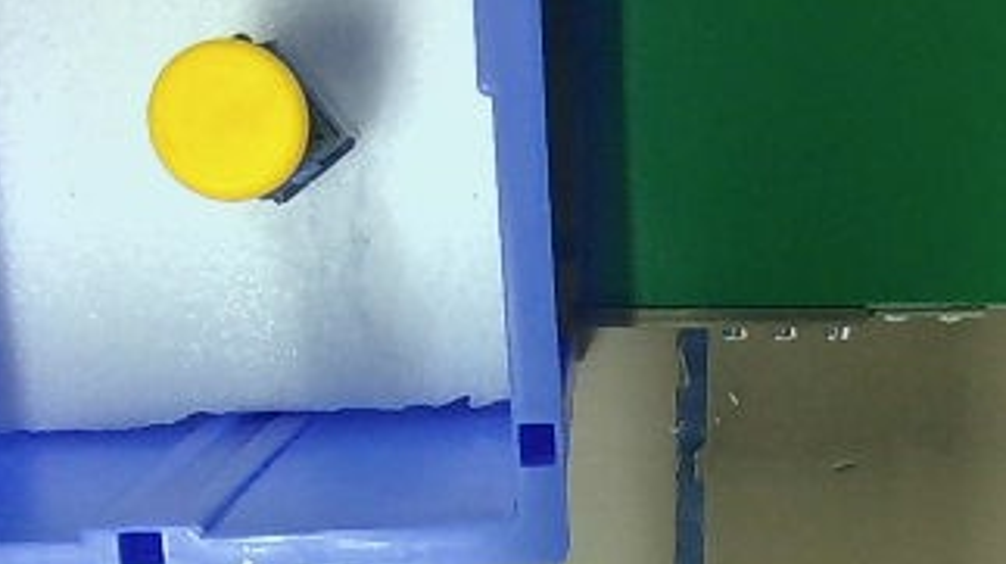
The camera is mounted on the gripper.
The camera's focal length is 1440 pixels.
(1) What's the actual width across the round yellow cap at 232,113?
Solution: approximately 3.9 cm
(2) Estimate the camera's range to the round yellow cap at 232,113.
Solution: approximately 34.6 cm
